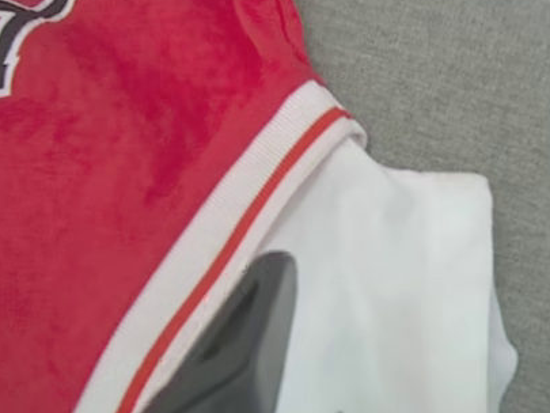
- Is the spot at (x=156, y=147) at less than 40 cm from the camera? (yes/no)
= yes
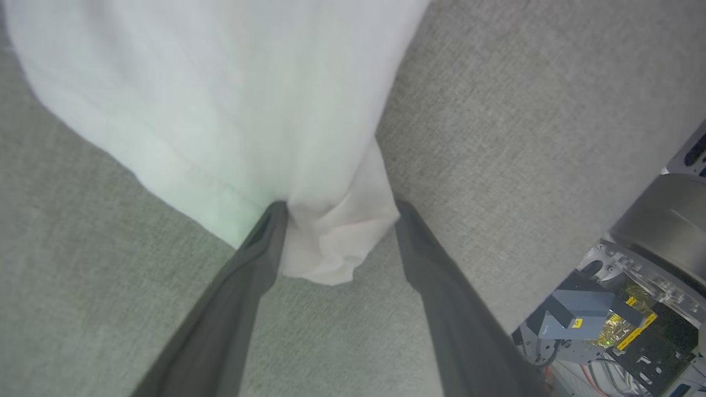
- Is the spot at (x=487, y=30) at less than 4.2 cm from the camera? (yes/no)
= no
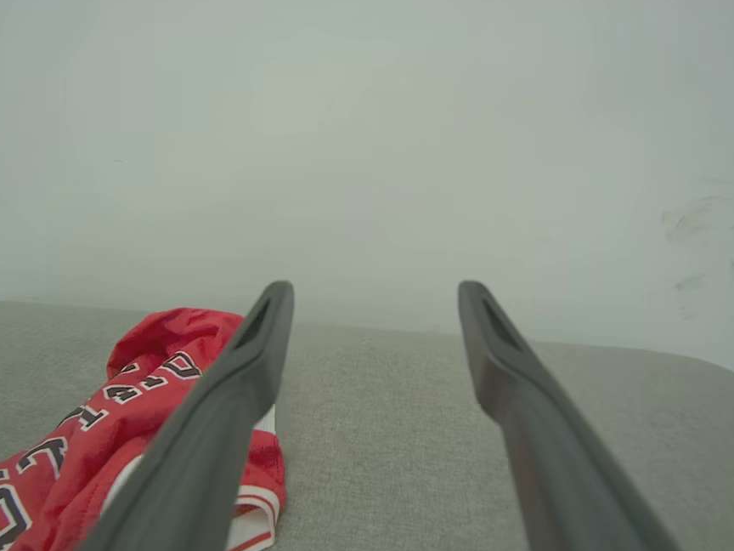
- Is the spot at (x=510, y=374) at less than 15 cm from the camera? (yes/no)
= yes
